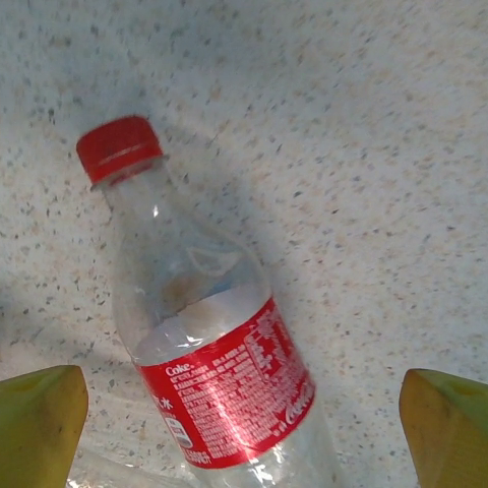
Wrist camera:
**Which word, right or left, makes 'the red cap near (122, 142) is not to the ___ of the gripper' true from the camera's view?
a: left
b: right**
b: right

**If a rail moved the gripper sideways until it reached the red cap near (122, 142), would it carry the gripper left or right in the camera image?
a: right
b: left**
b: left

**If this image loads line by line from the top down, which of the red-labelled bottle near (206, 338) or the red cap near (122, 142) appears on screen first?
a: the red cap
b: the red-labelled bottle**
a: the red cap

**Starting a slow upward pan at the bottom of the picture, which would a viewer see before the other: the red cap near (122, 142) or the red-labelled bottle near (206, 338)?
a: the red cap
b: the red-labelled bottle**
b: the red-labelled bottle

